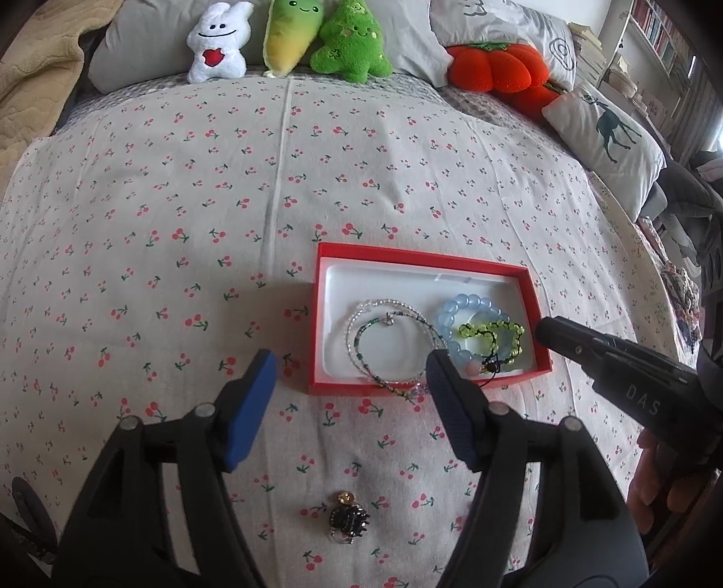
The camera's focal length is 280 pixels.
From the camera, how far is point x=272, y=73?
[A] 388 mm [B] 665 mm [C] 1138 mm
A
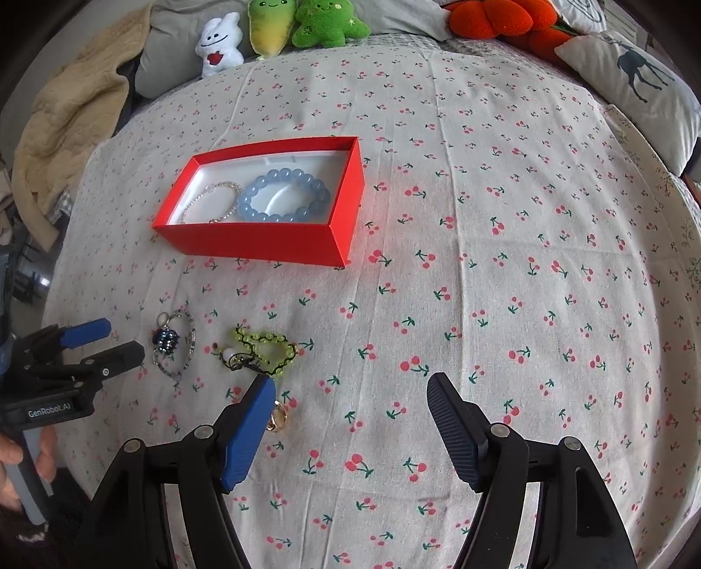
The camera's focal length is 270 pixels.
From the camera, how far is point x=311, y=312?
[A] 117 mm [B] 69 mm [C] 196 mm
C
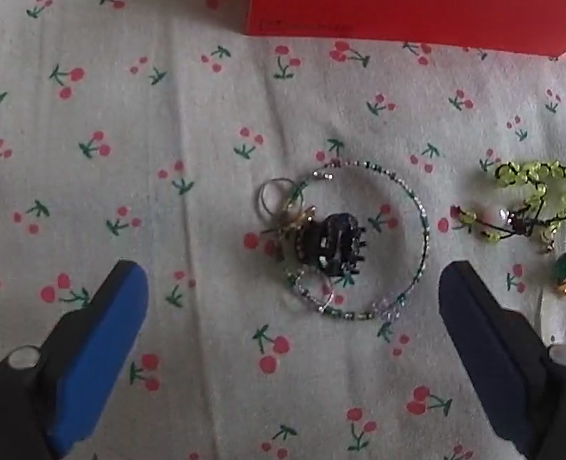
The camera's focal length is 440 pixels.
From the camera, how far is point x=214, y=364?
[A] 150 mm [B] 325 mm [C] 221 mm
A
